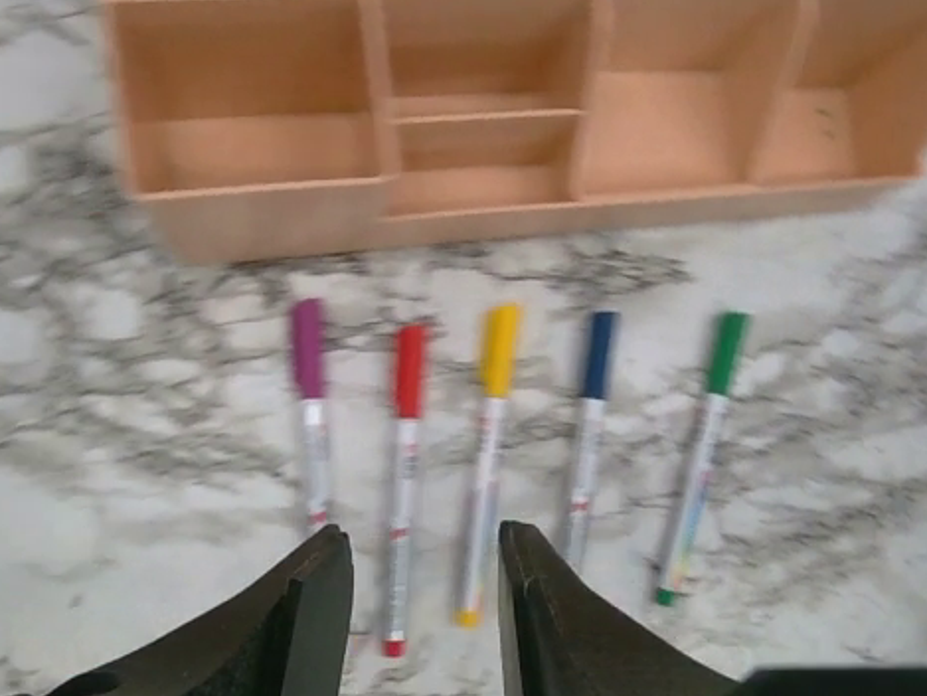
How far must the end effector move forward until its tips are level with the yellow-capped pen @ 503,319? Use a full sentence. Projected onto the approach axis, the distance from the fingertips to the yellow-capped pen @ 503,319 comes to 17.4 cm.
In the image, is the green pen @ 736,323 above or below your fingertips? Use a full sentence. The green pen @ 736,323 appears above the fingertips in the image.
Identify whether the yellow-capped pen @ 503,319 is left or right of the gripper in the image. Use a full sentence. Aligning the TCP with the yellow-capped pen @ 503,319 requires a shift to the right.
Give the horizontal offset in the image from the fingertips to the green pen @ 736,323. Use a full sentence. The left-right offset of the green pen @ 736,323 with respect to the end effector is 13.6 cm to the right.
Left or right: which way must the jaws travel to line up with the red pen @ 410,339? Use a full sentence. For alignment with the red pen @ 410,339, the direction of travel is left.
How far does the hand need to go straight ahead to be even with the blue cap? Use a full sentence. Measured along the approach axis, the fingertips are short of the blue cap by 17.8 cm.
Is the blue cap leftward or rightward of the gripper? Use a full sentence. From the hand's current position, the blue cap is to the right.
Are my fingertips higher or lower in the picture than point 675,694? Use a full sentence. In the picture, the fingertips appear higher than point 675,694.
